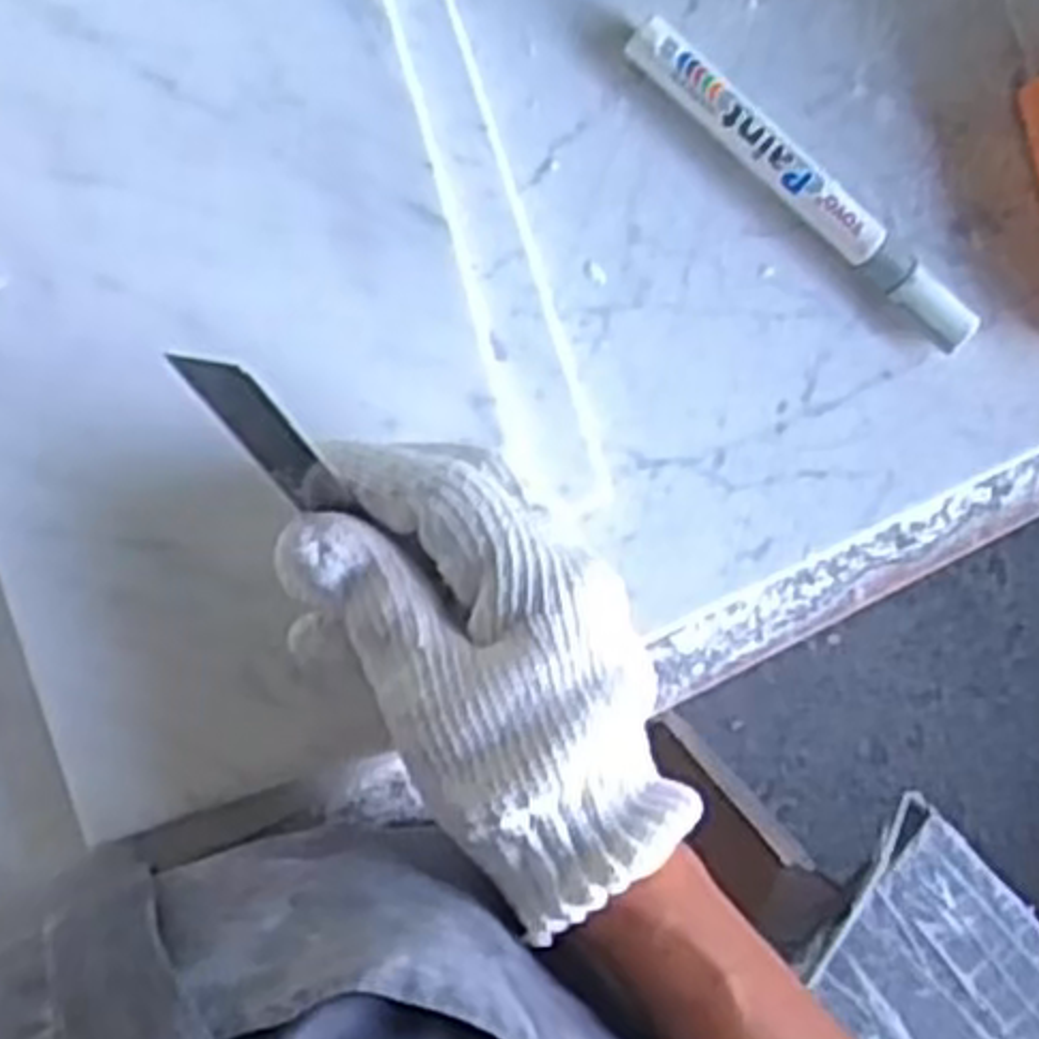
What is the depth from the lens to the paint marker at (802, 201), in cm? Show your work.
Edges: (634, 29), (966, 341)
Real size across the view ≈ 14.7 cm
Size in pixels = sqrt((966 - 634)^2 + (341 - 29)^2) = 456 px
Focal length ≈ 1430 px
Depth = focal length * real size / size in pixels = 1430 * 14.7 / 456 = 46.1 cm
